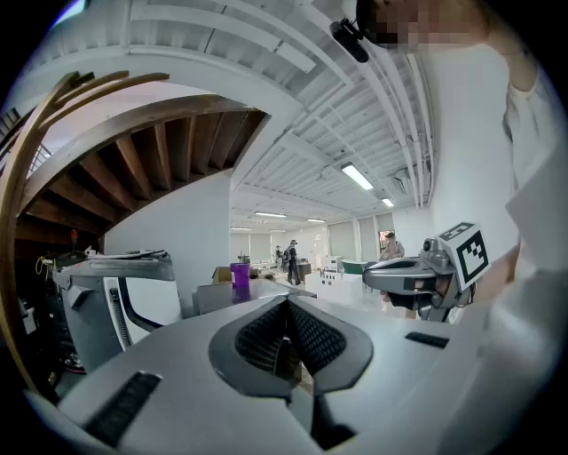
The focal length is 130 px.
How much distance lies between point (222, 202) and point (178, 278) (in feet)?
4.28

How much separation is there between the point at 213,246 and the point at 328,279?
2.79 meters

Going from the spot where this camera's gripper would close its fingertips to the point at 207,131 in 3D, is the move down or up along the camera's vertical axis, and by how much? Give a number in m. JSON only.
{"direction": "up", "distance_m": 0.997}

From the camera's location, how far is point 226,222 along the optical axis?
6.723 feet

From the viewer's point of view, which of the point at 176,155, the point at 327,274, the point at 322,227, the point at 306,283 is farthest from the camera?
the point at 322,227

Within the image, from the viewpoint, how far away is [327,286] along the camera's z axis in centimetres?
323.4

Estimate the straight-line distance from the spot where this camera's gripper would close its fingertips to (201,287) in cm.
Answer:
110.4

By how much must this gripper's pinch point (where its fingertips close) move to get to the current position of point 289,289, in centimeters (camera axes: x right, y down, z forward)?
(3.4, 37.4, 77.1)

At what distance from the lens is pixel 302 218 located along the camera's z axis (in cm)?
535.3

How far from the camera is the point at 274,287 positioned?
0.94 metres

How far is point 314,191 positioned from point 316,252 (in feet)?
9.86

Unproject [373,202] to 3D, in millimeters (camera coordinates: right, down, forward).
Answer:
(3058, -874, 4053)

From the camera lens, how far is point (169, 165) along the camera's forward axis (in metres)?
1.21

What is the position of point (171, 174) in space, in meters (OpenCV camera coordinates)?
(-1.458, -0.693, 1.381)

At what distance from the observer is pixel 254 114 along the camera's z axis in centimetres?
120.2

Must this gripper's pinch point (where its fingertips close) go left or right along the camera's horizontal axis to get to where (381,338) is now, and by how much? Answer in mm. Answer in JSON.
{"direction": "right", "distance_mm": 38}

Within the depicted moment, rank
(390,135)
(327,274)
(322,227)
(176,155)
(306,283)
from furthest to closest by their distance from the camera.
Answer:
(322,227), (306,283), (327,274), (390,135), (176,155)

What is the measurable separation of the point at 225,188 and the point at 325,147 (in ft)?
5.72

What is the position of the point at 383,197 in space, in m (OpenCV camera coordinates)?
(3.237, -0.971, 3.700)

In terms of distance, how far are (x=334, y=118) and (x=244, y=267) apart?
1930mm

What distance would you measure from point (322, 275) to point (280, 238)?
2825mm

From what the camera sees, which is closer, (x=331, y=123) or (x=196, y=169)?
(x=331, y=123)

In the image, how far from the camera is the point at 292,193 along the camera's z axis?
3.60m

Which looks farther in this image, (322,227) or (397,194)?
(322,227)

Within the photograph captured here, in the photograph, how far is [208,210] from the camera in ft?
6.08

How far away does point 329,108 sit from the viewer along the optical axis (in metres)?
1.20

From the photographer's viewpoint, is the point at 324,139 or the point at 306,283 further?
the point at 306,283
